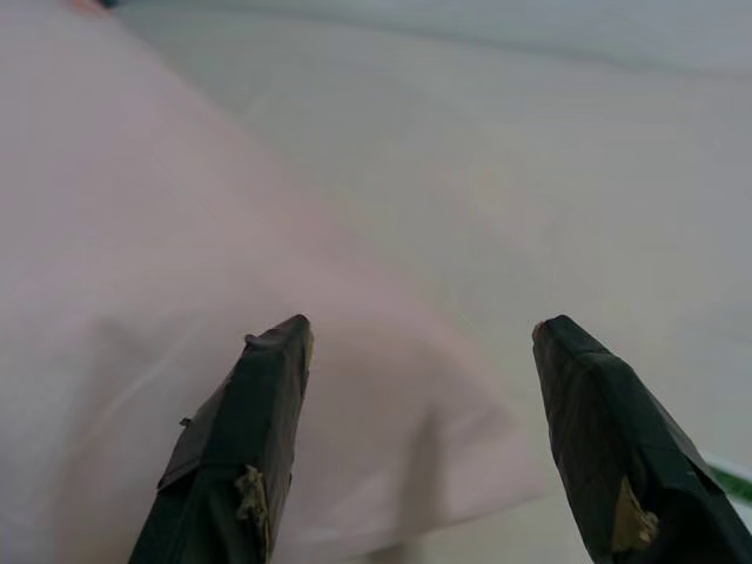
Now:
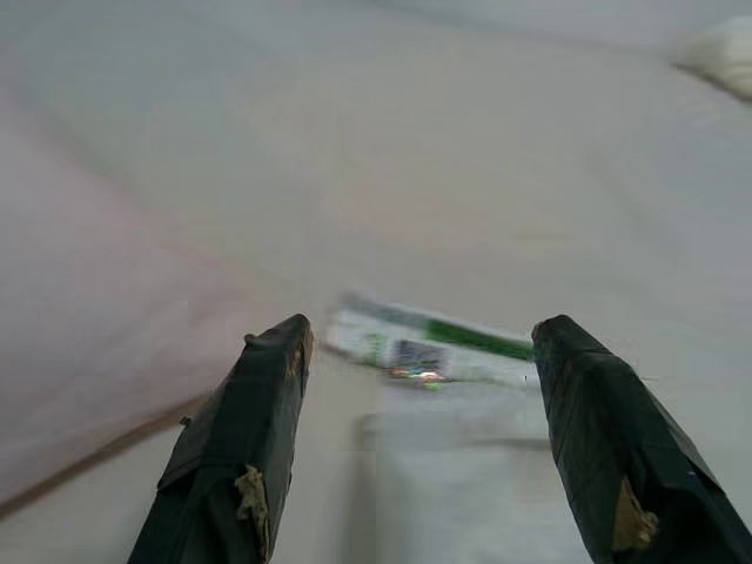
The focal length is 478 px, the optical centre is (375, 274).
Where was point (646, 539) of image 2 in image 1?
on the gripper
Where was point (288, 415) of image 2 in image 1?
on the gripper
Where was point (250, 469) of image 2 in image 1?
on the gripper
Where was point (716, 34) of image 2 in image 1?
out of view
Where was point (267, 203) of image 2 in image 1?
[484, 282]
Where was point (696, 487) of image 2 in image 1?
on the gripper
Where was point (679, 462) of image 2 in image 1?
on the gripper
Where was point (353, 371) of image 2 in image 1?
hidden
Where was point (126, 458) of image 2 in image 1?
out of view
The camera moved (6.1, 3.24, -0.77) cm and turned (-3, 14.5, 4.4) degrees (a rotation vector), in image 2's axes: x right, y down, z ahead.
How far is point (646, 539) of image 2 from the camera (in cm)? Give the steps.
Match in image 1: it moves with the camera, so can't triangulate
Estimated depth ≈ 6.2 cm
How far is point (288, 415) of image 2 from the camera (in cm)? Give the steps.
Match in image 1: it moves with the camera, so can't triangulate
Estimated depth ≈ 8.1 cm
